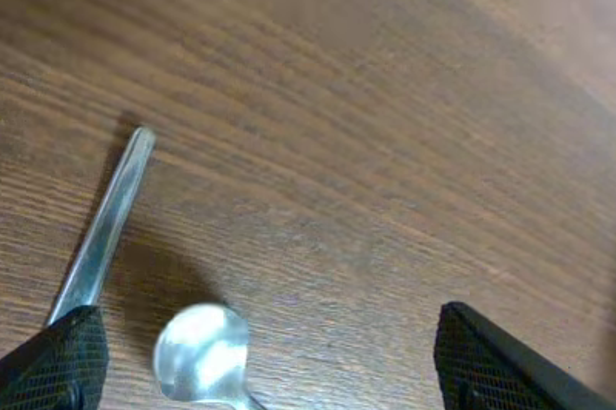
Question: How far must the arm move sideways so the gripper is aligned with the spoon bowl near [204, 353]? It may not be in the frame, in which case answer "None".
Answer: Left: 1.8 centimetres.

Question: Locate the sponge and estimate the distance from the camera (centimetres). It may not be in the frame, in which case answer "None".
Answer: None

